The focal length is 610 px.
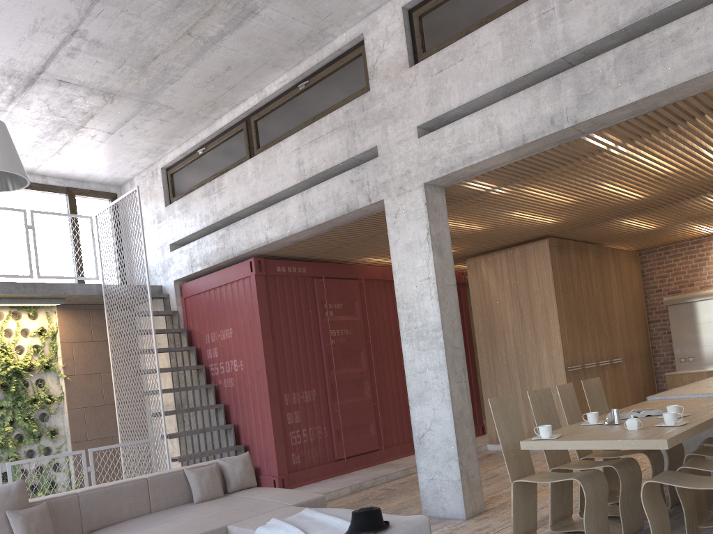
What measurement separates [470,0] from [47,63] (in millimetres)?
4341

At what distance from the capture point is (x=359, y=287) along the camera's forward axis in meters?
9.51

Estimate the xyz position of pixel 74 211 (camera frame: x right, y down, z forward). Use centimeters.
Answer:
(-446, -86, 992)

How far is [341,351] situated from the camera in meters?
8.90

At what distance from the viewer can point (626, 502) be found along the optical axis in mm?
4481

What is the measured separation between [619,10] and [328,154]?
10.5ft

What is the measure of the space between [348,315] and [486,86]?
441 cm

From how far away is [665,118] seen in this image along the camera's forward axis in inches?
206

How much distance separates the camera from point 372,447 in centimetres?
892

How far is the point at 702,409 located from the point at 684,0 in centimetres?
304

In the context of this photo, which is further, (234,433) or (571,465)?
(234,433)

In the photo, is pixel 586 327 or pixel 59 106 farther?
pixel 586 327

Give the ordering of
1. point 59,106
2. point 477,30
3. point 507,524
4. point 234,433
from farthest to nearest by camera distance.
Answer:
1. point 234,433
2. point 59,106
3. point 477,30
4. point 507,524

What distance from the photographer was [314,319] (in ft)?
28.6

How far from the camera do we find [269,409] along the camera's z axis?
7796 mm

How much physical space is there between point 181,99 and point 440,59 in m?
3.49

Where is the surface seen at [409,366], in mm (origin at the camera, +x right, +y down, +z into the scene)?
(534, 1000, 6083)

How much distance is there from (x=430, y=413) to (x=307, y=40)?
13.7ft

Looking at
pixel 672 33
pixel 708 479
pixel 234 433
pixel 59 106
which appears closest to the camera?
pixel 708 479

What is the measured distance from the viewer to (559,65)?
17.4ft

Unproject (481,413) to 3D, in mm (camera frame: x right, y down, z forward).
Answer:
(2333, 2731, 11147)

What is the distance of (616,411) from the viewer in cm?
456

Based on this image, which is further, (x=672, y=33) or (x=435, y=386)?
(x=435, y=386)
